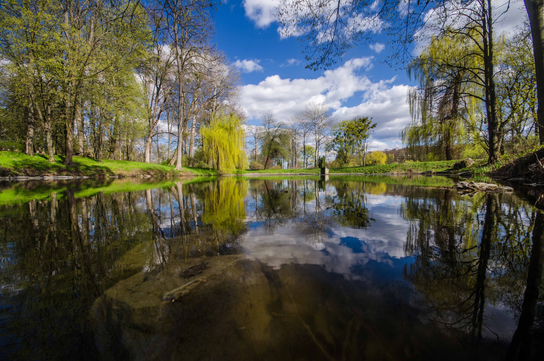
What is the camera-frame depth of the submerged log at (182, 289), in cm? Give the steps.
Opposite edges: (163, 300), (205, 280)
Physical size parallel to the image plane ~ 30.6 cm
Apparent size = sqrt((205 - 163)**2 + (300 - 280)**2) = 47 px
Focal length ~ 210 px
Depth = focal length * physical size / apparent size = 210 * 30.6 / 47 = 136.7 cm
